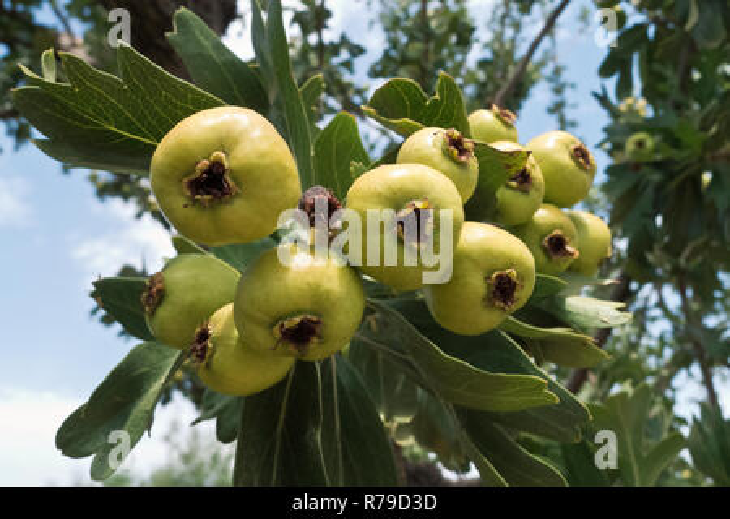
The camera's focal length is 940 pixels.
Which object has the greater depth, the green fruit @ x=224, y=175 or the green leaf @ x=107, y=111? the green leaf
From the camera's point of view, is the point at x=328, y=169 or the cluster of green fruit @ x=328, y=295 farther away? the point at x=328, y=169
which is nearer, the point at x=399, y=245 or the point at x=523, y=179 the point at x=399, y=245
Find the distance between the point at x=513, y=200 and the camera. 0.17 m
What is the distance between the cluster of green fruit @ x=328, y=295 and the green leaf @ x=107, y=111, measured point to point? 0.05 m
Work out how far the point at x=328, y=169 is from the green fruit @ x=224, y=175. 0.03 m
